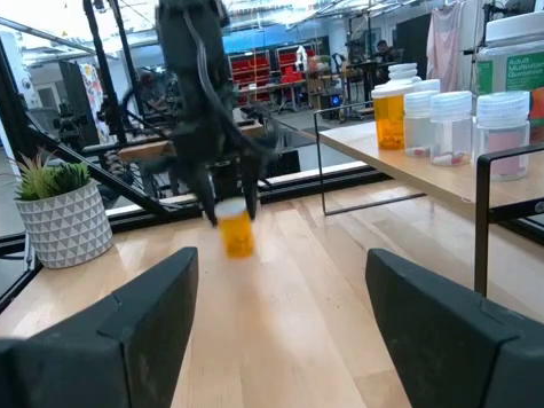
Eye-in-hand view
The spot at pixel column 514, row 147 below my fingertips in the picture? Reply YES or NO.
NO.
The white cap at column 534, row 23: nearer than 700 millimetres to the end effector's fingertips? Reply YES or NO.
YES.
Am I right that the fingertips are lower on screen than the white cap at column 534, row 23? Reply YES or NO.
YES.
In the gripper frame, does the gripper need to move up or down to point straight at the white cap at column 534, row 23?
Up.
